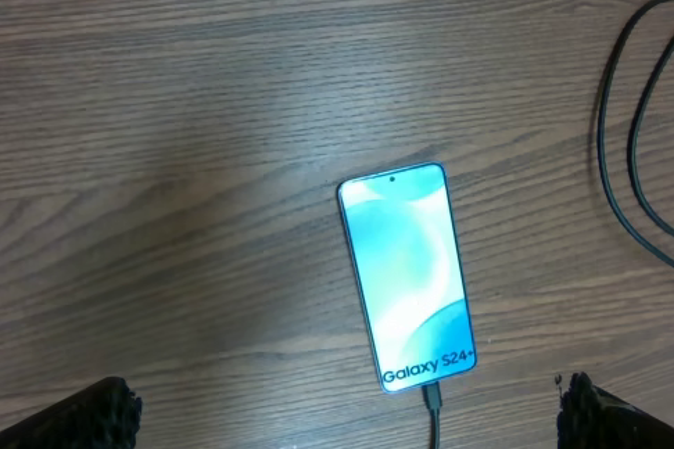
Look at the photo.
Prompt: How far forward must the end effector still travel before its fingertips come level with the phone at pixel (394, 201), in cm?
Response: 21.7 centimetres

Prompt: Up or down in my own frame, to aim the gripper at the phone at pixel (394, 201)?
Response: down

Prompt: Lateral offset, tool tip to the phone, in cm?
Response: right: 2.8 centimetres

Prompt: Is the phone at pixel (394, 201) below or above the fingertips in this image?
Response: above

